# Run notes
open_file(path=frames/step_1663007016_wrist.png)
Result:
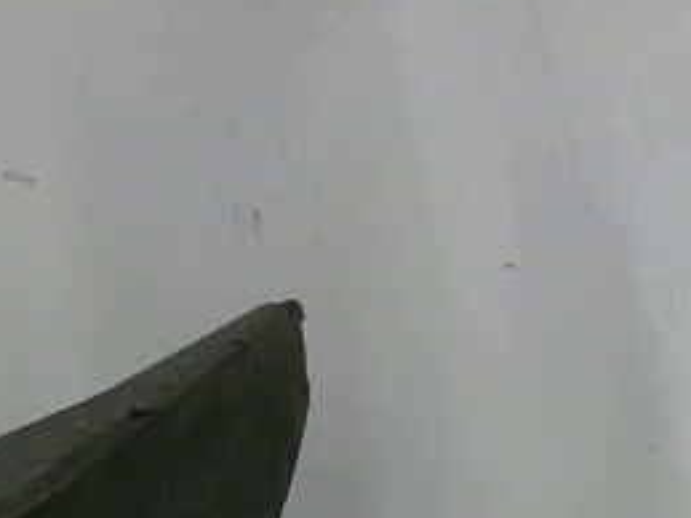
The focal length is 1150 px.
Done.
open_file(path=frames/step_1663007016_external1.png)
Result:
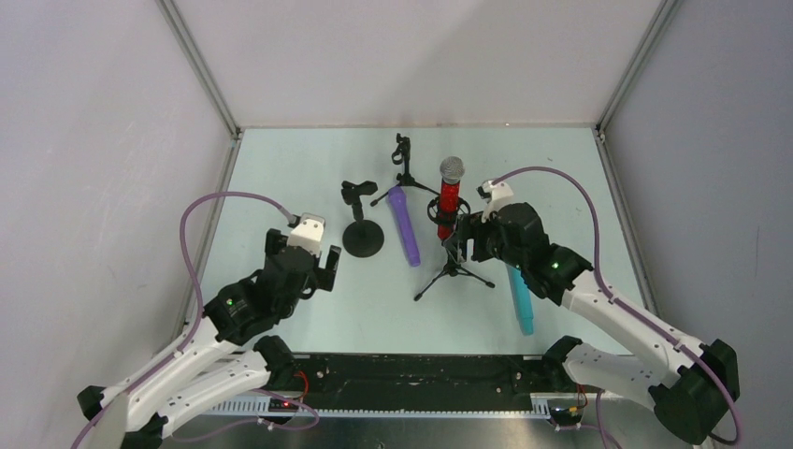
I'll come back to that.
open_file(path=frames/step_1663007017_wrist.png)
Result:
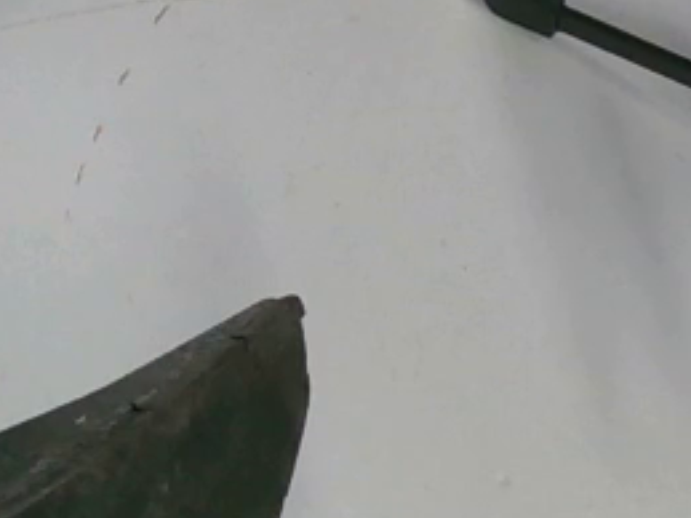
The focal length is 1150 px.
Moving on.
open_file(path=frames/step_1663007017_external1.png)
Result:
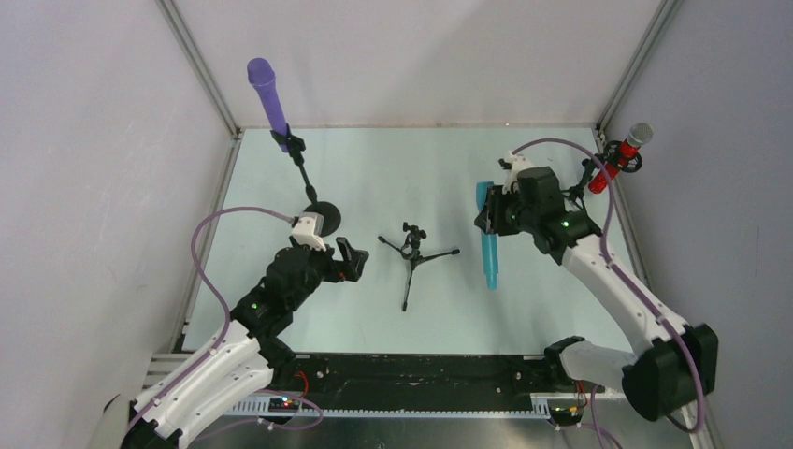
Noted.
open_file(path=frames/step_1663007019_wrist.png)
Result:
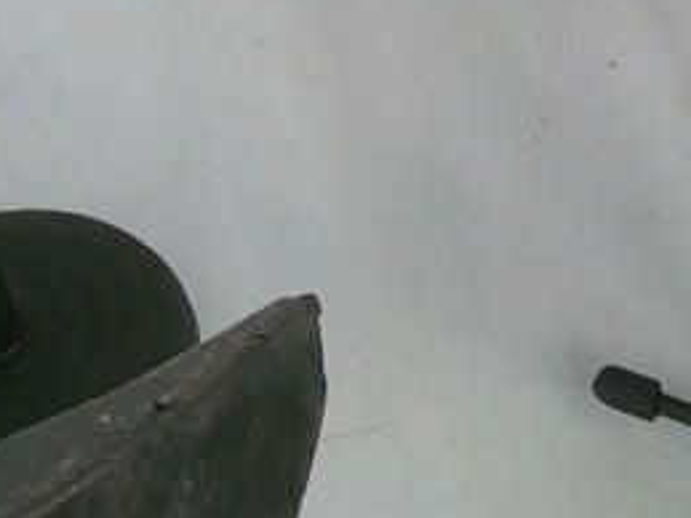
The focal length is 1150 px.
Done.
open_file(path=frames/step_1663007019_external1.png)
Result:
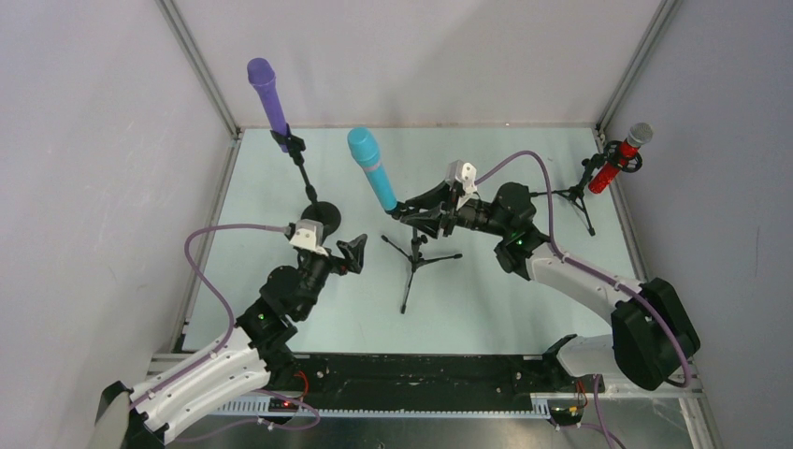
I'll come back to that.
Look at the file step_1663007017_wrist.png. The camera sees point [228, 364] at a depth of 13.2 cm.
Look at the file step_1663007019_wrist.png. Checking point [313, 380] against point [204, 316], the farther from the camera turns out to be point [204, 316].
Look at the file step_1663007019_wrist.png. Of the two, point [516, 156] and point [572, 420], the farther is point [516, 156].
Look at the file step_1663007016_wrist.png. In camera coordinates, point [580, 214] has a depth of 34.0 cm.
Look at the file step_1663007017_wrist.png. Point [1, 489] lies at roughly 9.8 cm from the camera.
